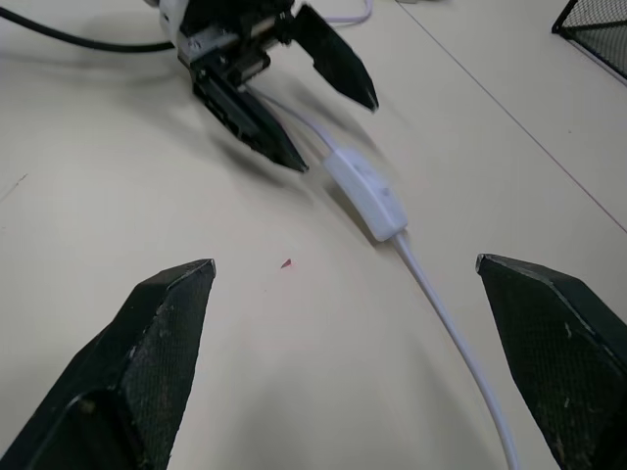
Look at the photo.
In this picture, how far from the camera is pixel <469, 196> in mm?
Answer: I'd say 257 millimetres.
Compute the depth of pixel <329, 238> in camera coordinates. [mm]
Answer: Approximately 216 millimetres.
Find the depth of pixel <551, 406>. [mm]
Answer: About 72 millimetres.
